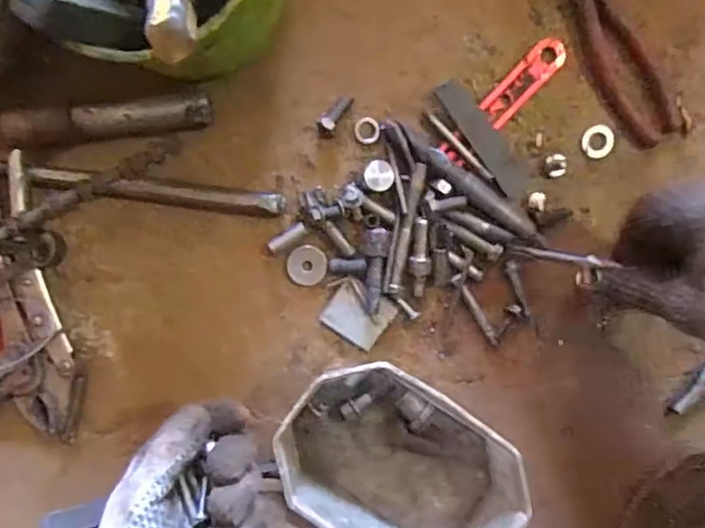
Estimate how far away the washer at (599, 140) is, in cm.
44.0
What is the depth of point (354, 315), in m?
0.46
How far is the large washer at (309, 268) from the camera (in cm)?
45.6
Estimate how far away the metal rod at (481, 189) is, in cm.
43.7
